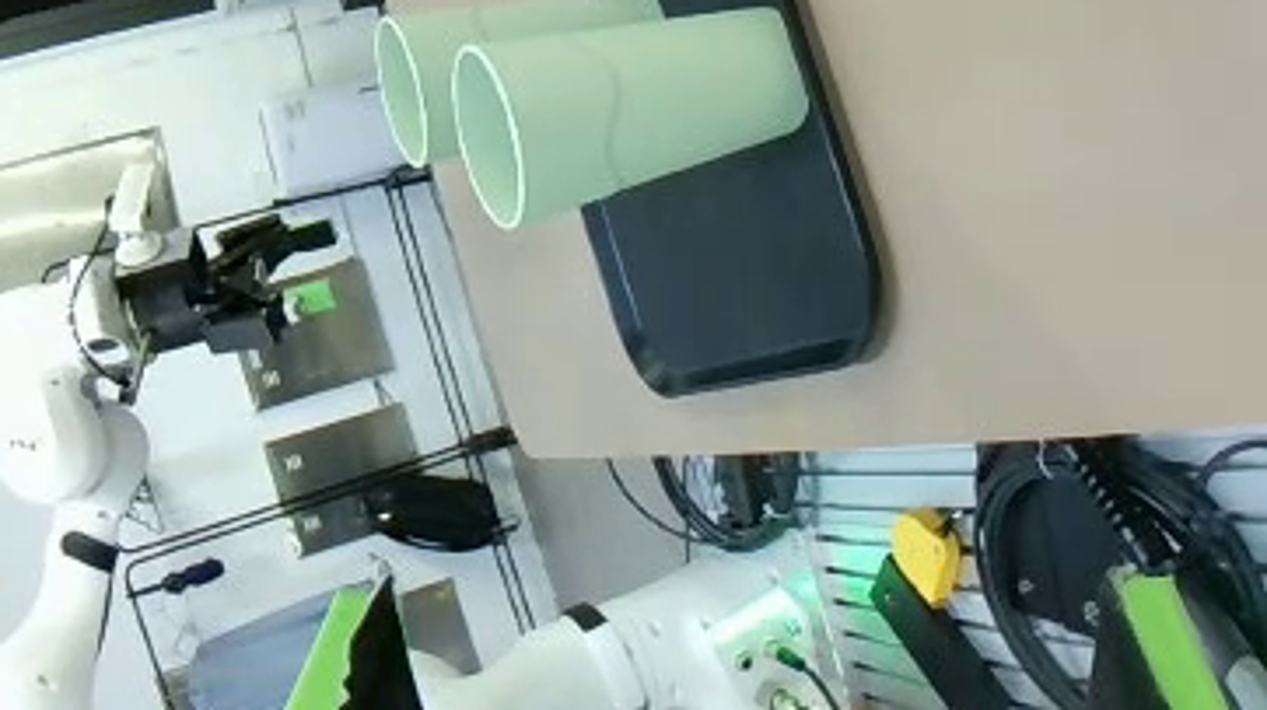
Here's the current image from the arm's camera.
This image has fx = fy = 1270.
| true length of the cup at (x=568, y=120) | 16.7 cm |
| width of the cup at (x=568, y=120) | 7.1 cm |
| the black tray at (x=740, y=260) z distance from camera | 73.1 cm |
